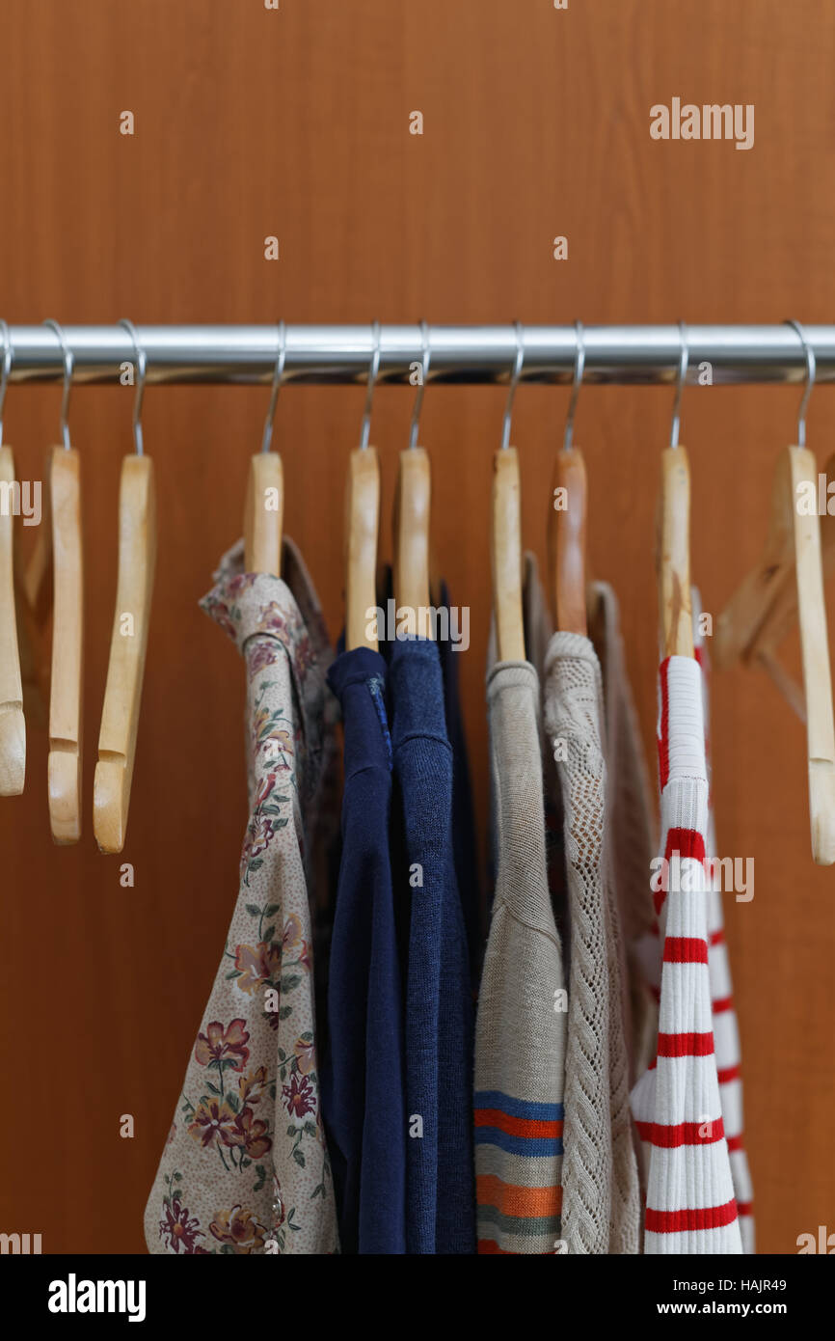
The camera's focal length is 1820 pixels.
Q1. What distance is the denim garment at (364, 980) from the camera at? Report lengths in centimetres. A rough figure will do. Just the number.
A1. 78

Q2. What distance is the red and white striped shirt at (720, 980) from the camera at? Report lengths in centimetres. A rough figure will do. Just the number.
A2. 93

Q3. What distance is the navy blue shirt at (432, 960) from the camera at? Report lengths in centimetres. A rough figure will do. Just the number.
A3. 76

Q4. What distance is the beige knit sweater at (593, 971) from the camera at? Report lengths in centimetres. A rough figure will do. Just the number.
A4. 78

Q5. What distance is point (286, 651) from the camera at? Report lengths in centimetres. A rough figure will do. Just the number.
A5. 82

